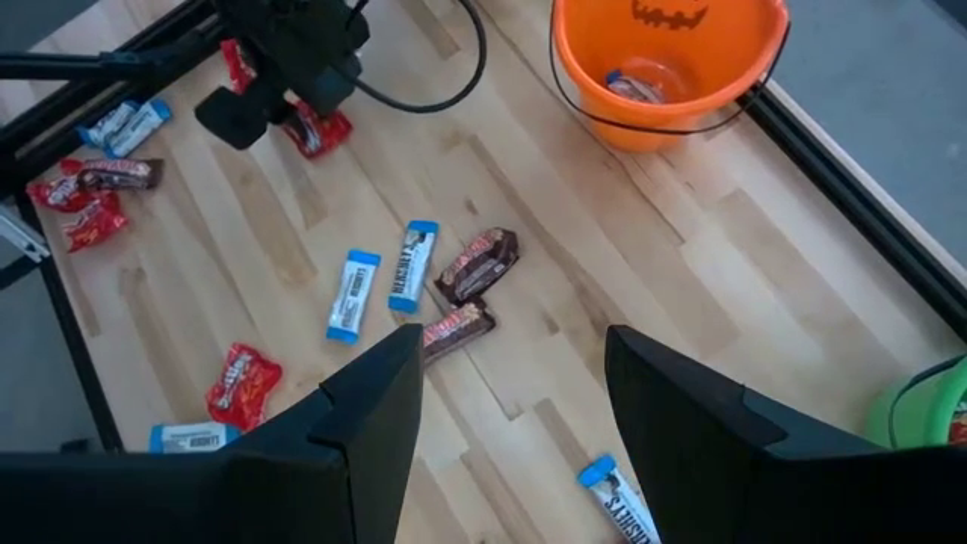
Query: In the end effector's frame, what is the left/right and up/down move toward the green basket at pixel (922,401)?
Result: right 0.263 metres / down 0.127 metres
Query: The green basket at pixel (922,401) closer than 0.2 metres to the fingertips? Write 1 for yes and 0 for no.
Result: 0
